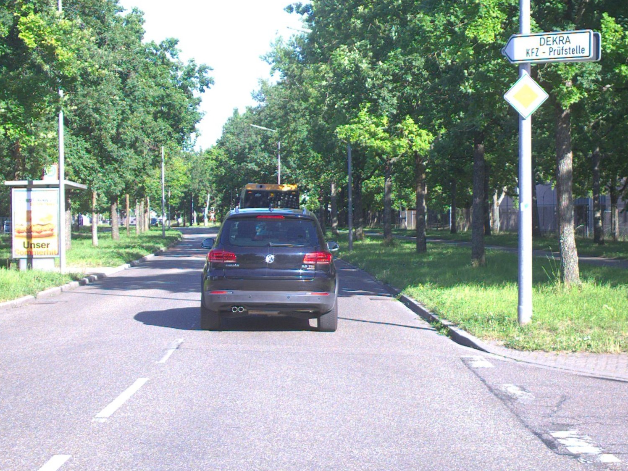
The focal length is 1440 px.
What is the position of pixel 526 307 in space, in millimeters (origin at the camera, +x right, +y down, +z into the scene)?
(3074, 1034, 20745)

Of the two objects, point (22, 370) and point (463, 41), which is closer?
point (22, 370)

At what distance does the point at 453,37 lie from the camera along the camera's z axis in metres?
23.0

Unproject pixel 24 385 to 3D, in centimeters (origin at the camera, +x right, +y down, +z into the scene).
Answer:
(-265, 136, 1319)

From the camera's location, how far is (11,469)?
344 inches

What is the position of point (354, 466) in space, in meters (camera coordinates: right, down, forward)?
(0.25, 1.41, 8.89)

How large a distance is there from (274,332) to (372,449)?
9729mm

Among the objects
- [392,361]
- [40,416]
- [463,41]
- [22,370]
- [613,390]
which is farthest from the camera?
[463,41]

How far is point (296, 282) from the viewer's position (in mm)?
18047

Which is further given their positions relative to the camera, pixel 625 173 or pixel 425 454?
pixel 625 173

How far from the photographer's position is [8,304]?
81.6ft

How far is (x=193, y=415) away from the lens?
36.8 ft

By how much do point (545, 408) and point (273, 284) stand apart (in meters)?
6.98

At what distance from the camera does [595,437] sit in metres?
10.2

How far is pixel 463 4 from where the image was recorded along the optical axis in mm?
22585

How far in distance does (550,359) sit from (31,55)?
19.3 metres

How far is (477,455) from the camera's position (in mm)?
9410

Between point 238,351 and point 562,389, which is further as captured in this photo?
point 238,351

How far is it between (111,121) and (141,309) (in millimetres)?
24487

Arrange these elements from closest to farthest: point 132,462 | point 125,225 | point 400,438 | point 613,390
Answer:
point 132,462 → point 400,438 → point 613,390 → point 125,225

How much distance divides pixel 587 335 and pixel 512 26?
20.2 feet

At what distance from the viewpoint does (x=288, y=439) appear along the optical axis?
998cm

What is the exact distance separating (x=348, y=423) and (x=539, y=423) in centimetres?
146
